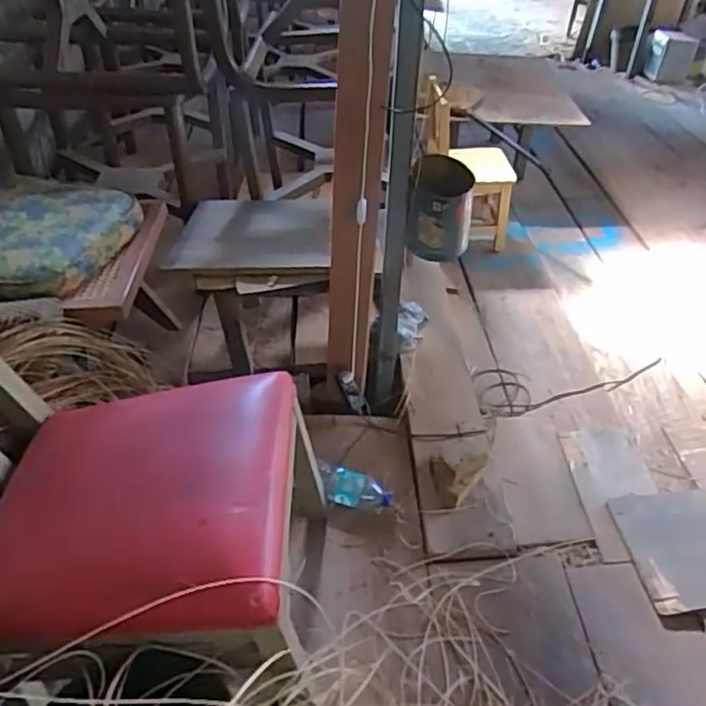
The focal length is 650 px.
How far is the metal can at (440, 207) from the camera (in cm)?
155.7
